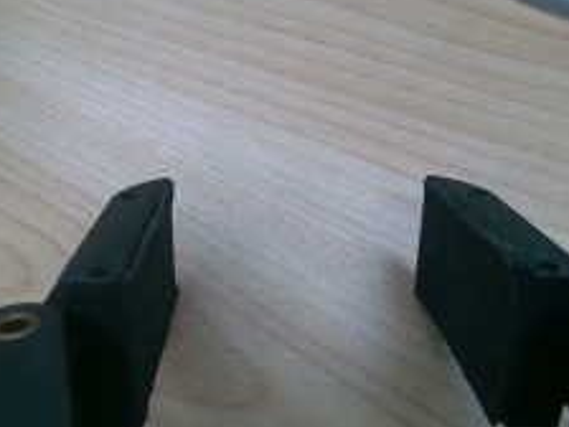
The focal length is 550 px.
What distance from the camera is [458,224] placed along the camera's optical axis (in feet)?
0.27

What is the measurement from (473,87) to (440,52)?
1.3cm

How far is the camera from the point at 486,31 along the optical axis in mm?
148

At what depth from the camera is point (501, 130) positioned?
0.13 m

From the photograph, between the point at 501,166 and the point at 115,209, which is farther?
the point at 501,166

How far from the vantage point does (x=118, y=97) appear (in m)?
0.13

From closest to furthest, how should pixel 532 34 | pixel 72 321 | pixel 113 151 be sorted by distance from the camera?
pixel 72 321, pixel 113 151, pixel 532 34

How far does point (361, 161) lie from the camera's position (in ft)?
0.41

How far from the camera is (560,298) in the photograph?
0.222ft

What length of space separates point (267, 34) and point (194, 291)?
2.86 inches

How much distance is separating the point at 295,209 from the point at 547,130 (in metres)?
0.06

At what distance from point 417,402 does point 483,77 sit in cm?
8.2

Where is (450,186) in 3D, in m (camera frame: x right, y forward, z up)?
(0.026, 0.090, 0.004)

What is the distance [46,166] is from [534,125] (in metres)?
0.12

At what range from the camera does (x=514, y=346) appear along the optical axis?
71 mm

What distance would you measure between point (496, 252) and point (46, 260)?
85 millimetres

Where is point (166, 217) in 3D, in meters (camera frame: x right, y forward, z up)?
(-0.019, 0.086, -0.001)

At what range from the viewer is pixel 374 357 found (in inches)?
4.19

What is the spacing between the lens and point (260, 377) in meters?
0.10

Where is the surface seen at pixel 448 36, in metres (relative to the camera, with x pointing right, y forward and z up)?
(0.043, 0.147, 0.047)

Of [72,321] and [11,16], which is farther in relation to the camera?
[11,16]

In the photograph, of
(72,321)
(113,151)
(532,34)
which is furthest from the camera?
(532,34)

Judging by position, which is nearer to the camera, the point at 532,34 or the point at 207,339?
the point at 207,339
